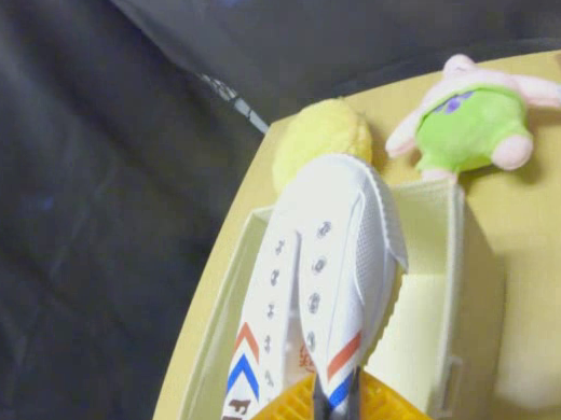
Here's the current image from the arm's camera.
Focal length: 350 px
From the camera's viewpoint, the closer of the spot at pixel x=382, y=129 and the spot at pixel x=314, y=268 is the spot at pixel x=314, y=268.
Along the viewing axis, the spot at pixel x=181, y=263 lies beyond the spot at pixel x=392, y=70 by 0.163 m.
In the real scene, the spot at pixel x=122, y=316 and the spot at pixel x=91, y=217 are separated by 0.267 m, point to point.
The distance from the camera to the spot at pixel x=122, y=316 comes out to 0.737 m.
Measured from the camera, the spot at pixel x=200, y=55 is 0.824 m away.
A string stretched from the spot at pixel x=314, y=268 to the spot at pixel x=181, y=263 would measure 0.776 m.
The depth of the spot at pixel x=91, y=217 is 0.712 m.
